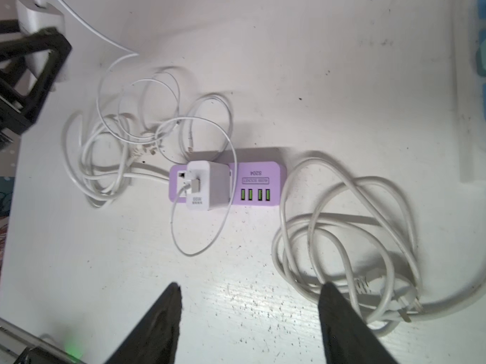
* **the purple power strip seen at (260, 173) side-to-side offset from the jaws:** 1.3 centimeters to the right.
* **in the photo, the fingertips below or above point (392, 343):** Above.
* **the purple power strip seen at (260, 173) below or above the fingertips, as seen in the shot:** Above.
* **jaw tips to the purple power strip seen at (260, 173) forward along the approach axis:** 18.1 centimeters.
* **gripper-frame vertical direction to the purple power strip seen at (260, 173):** Down.
